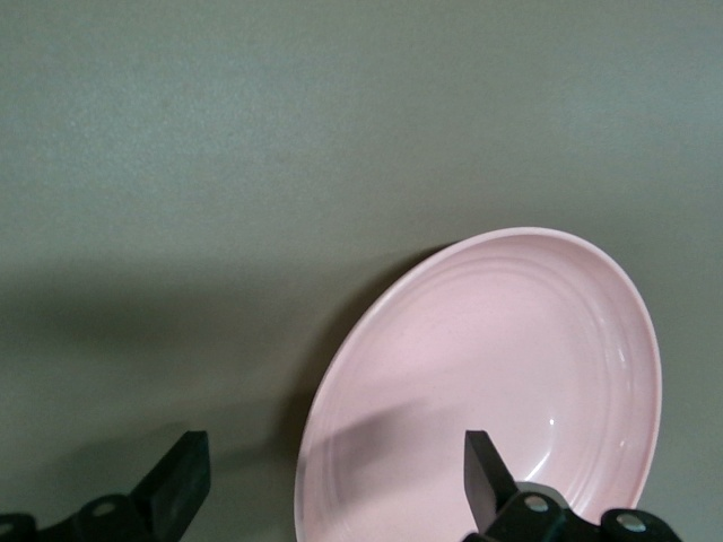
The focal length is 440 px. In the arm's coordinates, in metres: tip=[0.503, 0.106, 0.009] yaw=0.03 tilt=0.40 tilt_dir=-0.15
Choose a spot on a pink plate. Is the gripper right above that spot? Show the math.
Pink plate: pixel (515, 335)
Spot straight below the gripper: (329, 429)
Error right in the image ≈ 0.099 m
Error up in the image ≈ 0.023 m
Image right, in the arm's axes = (cos(yaw), sin(yaw)) = (cos(0.03), sin(0.03)) = (1.000, 0.030)
Image up, in the arm's axes = (-sin(yaw), cos(yaw)) = (-0.030, 1.000)
Move = error right × image right + error up × image up = 0.099 × (1.000, 0.030) + 0.023 × (-0.030, 1.000) = (0.098, 0.026) m
New position = tip + move = (0.503, 0.106) + (0.098, 0.026) = (0.601, 0.132) m
Length of the move = √(0.098² + 0.026²) = 0.101 m
Lined up (within 0.02 m)? 0.101 ≥ 0.02, so no
